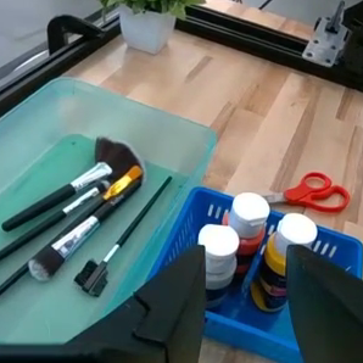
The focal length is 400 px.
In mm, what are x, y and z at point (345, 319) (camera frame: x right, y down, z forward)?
(29, 25, 67)

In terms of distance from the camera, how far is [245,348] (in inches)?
11.88

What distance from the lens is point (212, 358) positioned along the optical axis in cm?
30.0

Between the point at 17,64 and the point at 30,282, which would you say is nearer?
the point at 30,282

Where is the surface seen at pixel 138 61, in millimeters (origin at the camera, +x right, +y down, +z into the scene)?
(-63, -178, 598)

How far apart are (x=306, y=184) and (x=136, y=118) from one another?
20.0cm

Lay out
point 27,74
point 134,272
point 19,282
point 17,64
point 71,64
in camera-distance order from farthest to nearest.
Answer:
point 17,64 > point 71,64 > point 27,74 > point 19,282 > point 134,272

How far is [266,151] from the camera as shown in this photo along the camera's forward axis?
480 mm

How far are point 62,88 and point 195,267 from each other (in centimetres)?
38.1

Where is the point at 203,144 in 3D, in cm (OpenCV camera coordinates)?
(2.4, -3.7, 39.7)

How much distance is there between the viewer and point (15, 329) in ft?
1.003

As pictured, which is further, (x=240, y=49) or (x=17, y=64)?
(x=17, y=64)

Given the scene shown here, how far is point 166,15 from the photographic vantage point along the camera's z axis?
0.556m

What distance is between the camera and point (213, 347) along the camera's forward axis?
306 mm

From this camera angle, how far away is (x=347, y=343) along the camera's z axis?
0.219ft

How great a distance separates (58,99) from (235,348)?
0.308m

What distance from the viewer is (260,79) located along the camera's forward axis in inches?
23.53

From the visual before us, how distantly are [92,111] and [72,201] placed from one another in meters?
0.106

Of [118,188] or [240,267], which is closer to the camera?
[240,267]

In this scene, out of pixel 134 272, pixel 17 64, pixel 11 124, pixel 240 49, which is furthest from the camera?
pixel 17 64

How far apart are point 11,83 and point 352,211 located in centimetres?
42.5

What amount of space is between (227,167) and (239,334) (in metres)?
0.220

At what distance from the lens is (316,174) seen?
17.64 inches
